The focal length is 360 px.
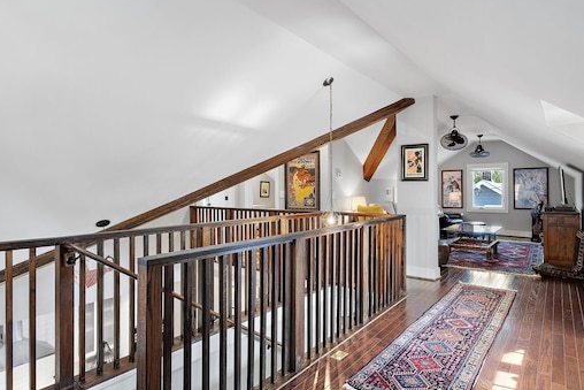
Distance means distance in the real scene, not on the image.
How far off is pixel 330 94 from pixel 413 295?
8.37 ft

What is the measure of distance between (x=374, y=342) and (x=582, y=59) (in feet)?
7.97

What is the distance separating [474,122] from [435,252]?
337 centimetres

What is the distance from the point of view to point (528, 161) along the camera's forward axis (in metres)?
8.81

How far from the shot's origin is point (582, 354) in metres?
2.55

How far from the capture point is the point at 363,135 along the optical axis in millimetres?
7345

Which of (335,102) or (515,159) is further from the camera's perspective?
(515,159)

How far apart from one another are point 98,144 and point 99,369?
1.73 metres

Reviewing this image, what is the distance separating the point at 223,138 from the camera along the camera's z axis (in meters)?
3.90

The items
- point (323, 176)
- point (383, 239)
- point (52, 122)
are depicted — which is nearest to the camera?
point (52, 122)

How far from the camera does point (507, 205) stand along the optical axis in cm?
910

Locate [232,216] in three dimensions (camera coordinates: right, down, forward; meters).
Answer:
(-0.97, 0.37, 6.09)

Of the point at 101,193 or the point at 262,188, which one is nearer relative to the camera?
the point at 101,193

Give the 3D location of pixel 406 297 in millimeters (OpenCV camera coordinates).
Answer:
(1331, 1183, 4045)

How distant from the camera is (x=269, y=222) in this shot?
4.43m

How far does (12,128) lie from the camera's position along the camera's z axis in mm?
2551

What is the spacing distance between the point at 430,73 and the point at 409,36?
1295 mm

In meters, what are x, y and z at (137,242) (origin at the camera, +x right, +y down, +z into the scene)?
(-2.61, 0.81, 6.28)

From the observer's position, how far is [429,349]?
2.70 meters

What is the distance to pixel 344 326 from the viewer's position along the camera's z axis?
3.06 m

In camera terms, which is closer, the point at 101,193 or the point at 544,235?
the point at 101,193

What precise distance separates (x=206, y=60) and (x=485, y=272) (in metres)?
4.81

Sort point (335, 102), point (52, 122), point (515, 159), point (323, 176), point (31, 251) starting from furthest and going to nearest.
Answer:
point (515, 159) > point (323, 176) > point (335, 102) > point (52, 122) > point (31, 251)
